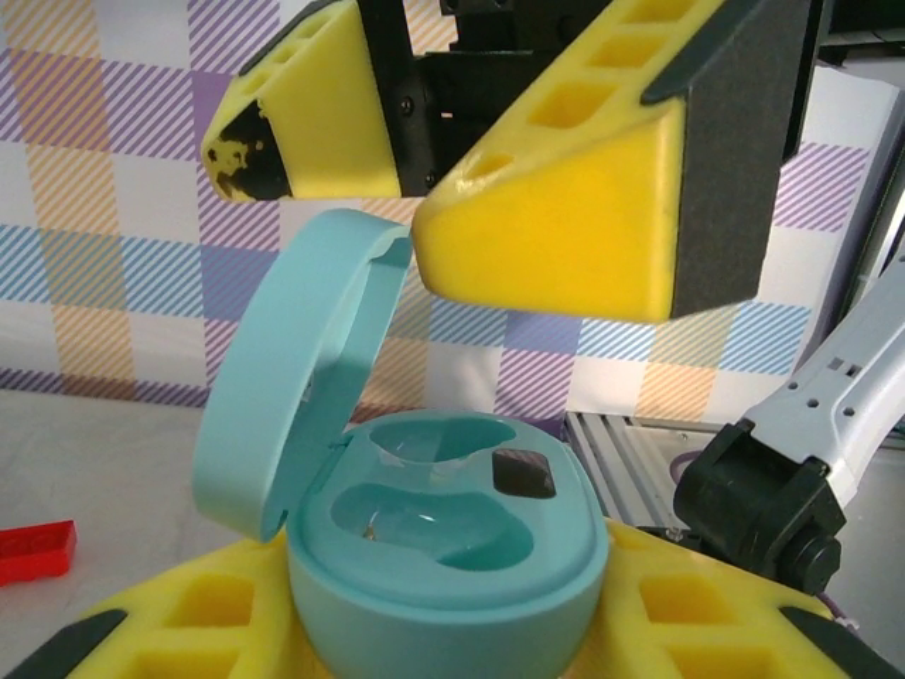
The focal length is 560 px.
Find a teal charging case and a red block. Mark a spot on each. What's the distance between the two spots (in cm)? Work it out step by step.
Teal charging case: pixel (450, 545), depth ≈ 7.1 cm
Red block: pixel (36, 549), depth ≈ 37.3 cm
Gap in the image plane ≈ 30.1 cm
Depth gap = 37.3 - 7.1 = 30.2 cm
Distance = sqrt(gap in the image plane^2 + depth gap^2) = sqrt(30.1^2 + 30.2^2) = 42.6 cm
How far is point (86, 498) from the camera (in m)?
0.45
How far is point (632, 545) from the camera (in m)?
0.07
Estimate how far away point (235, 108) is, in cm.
14.1
